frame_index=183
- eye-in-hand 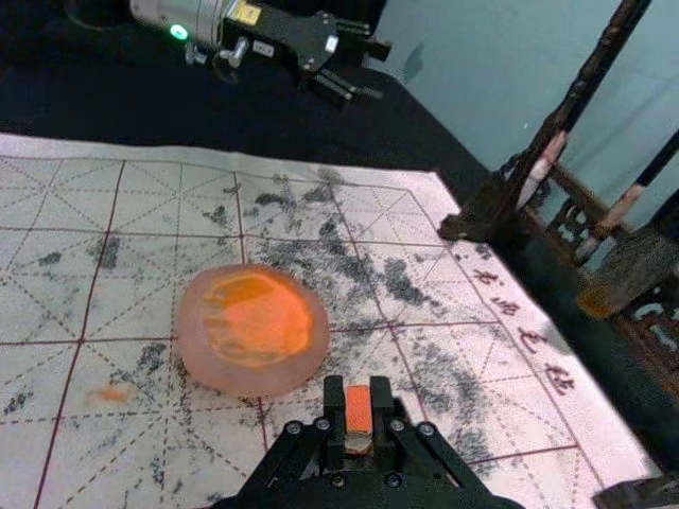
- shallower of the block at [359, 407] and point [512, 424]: The block at [359, 407]
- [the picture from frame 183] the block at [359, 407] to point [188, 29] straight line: 13.6 inches
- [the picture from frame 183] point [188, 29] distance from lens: 13.8 inches
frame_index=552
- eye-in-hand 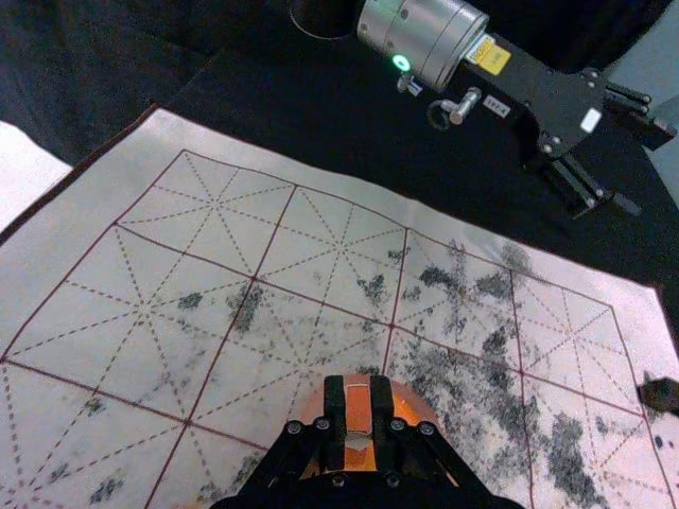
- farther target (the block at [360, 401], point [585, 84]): Point [585, 84]
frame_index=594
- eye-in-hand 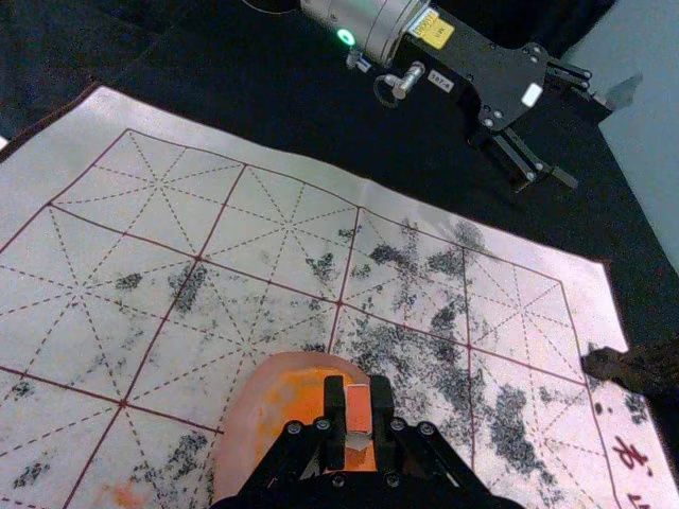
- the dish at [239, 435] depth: 8.2 inches
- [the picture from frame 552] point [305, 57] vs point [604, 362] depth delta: 7.0 inches
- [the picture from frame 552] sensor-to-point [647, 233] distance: 18.0 inches
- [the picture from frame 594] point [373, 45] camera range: 11.1 inches
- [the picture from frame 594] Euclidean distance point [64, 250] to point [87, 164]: 3.1 inches
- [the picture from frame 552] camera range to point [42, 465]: 7.3 inches
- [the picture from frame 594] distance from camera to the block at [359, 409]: 6.1 inches
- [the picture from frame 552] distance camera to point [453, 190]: 16.0 inches
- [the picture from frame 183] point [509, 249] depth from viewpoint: 16.9 inches
